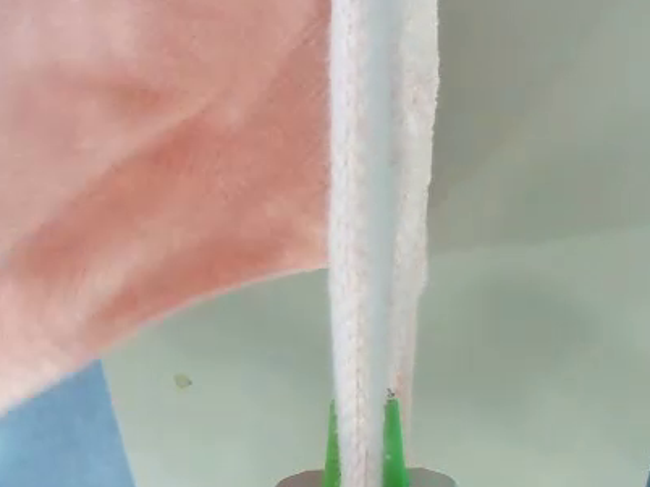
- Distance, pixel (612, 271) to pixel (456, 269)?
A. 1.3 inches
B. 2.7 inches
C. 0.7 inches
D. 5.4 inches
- D
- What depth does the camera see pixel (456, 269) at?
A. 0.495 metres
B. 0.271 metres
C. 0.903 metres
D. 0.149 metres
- A
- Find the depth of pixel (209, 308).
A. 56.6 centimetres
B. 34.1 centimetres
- A
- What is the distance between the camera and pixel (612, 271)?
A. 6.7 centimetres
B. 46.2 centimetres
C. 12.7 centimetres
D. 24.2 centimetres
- B
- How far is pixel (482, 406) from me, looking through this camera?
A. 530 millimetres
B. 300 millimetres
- A
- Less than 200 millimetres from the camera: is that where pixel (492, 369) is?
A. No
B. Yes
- A
